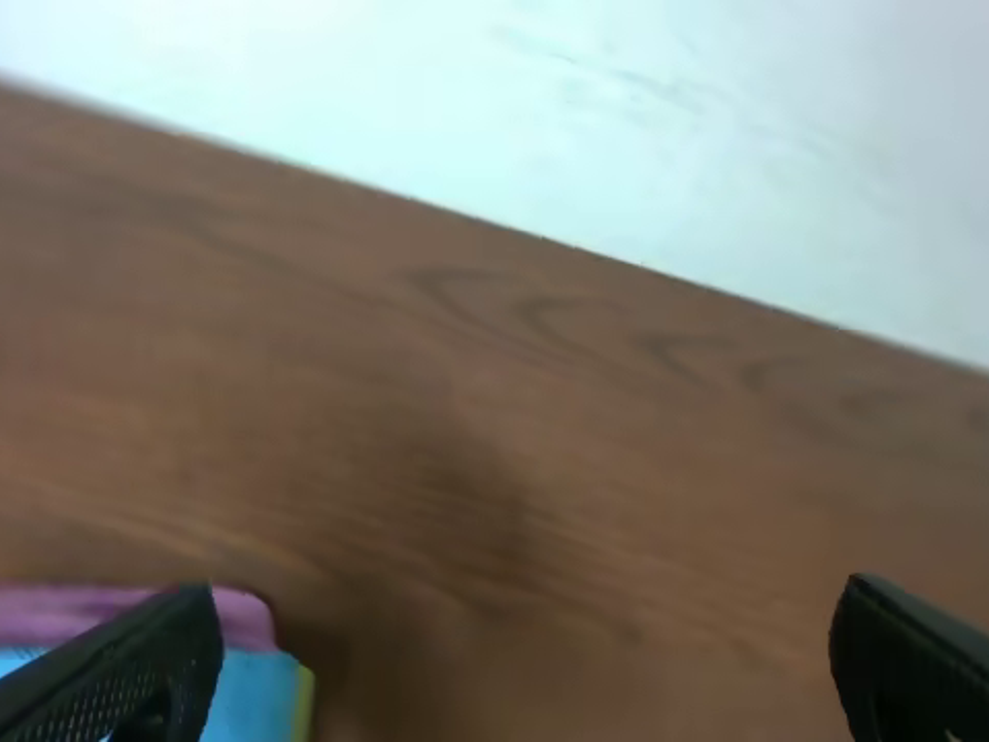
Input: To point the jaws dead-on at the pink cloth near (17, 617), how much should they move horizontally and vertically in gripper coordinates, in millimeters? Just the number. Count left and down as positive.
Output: 215, 150
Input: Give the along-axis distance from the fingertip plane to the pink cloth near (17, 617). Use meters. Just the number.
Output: 0.140
